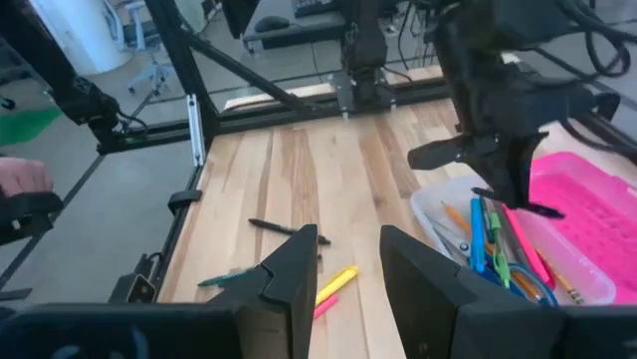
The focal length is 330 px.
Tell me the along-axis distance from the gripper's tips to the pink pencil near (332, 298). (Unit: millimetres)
roughly 226 millimetres
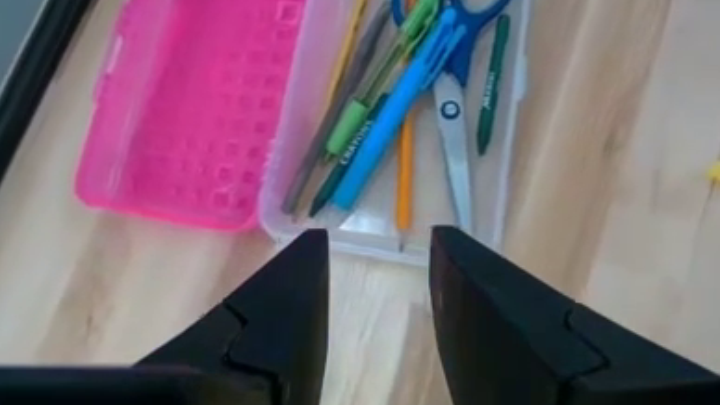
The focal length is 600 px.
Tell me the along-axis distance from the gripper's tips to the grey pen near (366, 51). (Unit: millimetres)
roughly 281 millimetres
